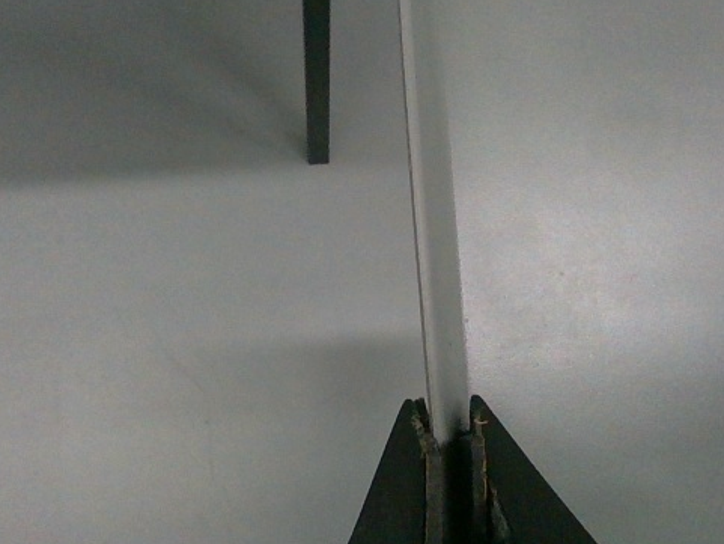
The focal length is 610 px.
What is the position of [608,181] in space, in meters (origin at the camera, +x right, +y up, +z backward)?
(0.048, 0.018, -0.116)

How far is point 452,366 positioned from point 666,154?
0.064m

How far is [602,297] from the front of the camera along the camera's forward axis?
0.113m

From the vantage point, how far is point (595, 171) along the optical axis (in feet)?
0.380

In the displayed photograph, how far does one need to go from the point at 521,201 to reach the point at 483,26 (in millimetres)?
37

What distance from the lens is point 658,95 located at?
119 millimetres

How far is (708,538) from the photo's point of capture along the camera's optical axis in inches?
4.01

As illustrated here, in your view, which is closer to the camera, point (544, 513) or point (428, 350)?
point (544, 513)

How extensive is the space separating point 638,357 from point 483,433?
42 millimetres

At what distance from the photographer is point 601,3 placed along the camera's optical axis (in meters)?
0.124

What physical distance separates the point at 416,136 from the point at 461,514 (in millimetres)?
58

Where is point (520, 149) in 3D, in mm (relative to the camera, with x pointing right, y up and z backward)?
(30, 23, -115)

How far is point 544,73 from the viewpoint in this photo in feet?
0.387

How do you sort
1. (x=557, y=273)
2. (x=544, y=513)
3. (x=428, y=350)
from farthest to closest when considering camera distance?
(x=557, y=273) → (x=428, y=350) → (x=544, y=513)

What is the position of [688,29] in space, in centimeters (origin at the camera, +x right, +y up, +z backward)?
(6.8, 5.1, -12.4)

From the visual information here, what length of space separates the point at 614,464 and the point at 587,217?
0.150 feet

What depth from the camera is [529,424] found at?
10.4 centimetres

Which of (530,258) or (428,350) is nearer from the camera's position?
(428,350)

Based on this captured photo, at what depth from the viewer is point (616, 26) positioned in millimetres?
122

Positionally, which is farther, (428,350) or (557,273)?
(557,273)

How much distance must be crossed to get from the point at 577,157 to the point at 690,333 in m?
0.039

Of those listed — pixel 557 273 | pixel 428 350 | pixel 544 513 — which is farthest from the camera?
pixel 557 273

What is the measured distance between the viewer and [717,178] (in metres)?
0.115
